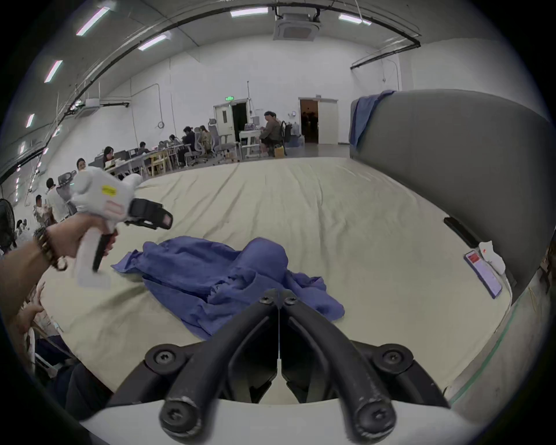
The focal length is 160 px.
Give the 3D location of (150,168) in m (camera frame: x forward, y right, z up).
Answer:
(4.278, -4.317, 1.833)

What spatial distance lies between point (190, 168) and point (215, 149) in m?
1.126

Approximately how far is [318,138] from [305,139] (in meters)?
0.578

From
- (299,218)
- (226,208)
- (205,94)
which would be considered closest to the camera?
(299,218)

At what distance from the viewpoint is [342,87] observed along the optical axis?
508.0 cm

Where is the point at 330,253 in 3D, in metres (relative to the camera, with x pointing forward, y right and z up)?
(0.338, 0.114, -0.067)

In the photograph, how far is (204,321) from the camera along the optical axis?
194 millimetres

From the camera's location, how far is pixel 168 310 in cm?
23.0

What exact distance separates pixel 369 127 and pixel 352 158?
37.4cm

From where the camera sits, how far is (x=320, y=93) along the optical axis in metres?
5.289

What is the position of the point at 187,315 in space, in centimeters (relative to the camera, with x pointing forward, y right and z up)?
(20.9, -14.4, -14.7)

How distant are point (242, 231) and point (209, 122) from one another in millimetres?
4045

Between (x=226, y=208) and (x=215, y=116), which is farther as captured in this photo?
(x=215, y=116)

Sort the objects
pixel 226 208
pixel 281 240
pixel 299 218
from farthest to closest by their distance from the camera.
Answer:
pixel 226 208, pixel 299 218, pixel 281 240

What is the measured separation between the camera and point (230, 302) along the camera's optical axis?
20.8 centimetres

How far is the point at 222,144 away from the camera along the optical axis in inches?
140.61

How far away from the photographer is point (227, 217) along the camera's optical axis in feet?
1.640

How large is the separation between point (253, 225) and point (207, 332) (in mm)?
302

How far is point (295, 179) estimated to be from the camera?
0.769m

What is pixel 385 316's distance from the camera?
0.653 ft

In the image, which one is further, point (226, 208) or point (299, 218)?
point (226, 208)

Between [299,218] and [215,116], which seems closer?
[299,218]

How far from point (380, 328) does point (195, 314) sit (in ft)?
0.929
